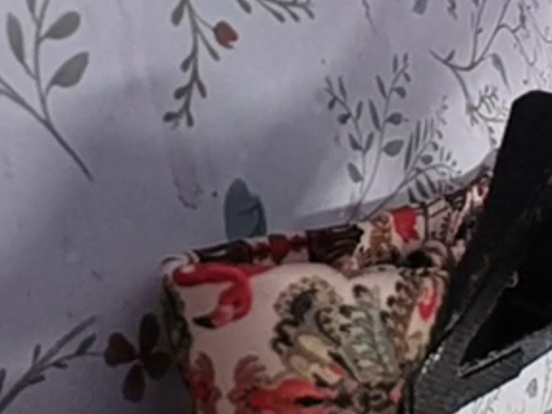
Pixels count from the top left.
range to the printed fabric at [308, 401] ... 7.6 cm
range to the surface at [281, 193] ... 12.8 cm
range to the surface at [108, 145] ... 9.2 cm
